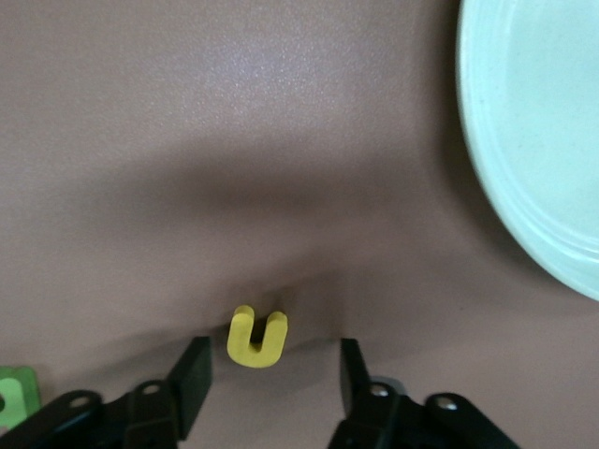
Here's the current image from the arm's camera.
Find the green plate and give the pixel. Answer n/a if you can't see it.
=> (533, 123)
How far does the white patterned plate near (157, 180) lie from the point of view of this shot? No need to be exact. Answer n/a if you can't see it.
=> n/a
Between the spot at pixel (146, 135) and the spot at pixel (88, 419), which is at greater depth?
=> The spot at pixel (146, 135).
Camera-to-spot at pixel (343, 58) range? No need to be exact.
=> 13 centimetres.
